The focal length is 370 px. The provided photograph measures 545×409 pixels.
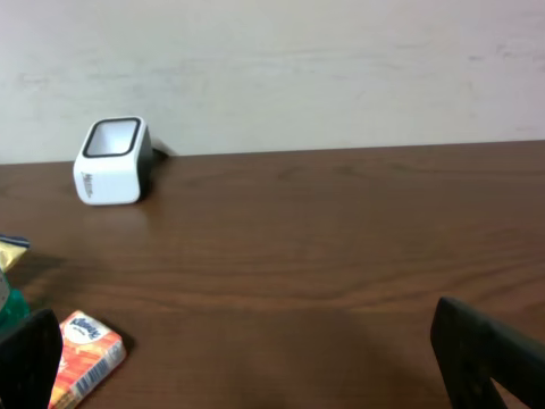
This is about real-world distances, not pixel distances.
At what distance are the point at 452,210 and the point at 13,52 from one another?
2.149 feet

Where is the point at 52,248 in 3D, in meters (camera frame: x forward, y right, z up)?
(0.406, -0.256, -0.051)

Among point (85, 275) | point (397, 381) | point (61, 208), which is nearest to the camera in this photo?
point (397, 381)

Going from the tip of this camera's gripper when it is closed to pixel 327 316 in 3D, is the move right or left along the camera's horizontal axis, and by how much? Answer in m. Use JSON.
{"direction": "right", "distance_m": 0.054}

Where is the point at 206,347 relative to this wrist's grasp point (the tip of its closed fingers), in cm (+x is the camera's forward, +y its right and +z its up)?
(19.6, -4.4, -7.9)

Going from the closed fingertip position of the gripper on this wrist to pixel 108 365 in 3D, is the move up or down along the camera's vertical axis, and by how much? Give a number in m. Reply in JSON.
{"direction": "down", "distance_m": 0.085}

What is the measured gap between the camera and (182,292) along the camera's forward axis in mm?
343

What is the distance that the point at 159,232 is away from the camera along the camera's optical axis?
42.6 cm

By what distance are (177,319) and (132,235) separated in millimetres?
151

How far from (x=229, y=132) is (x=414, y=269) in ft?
1.152

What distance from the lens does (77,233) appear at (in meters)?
0.430

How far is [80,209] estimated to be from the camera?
0.477m

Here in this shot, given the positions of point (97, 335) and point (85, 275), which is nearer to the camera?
point (97, 335)

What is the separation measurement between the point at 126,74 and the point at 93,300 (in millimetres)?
360

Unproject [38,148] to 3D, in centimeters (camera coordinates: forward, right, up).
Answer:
(60.6, -41.0, 9.9)

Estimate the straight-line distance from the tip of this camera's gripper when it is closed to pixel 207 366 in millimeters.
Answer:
205

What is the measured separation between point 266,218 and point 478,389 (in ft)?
1.195

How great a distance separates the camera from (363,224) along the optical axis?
16.75 inches

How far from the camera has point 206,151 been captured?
0.605m

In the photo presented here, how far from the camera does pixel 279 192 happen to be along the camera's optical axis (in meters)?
0.494

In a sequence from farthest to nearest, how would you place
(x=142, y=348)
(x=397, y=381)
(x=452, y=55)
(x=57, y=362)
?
(x=452, y=55) → (x=142, y=348) → (x=397, y=381) → (x=57, y=362)

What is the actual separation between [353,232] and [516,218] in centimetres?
17.6

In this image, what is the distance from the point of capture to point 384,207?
454mm

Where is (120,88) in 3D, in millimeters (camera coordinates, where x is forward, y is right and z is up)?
(552, -236, 181)

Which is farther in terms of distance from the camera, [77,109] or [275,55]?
[77,109]

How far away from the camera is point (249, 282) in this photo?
1.153ft

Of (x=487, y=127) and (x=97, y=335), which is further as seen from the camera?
(x=487, y=127)
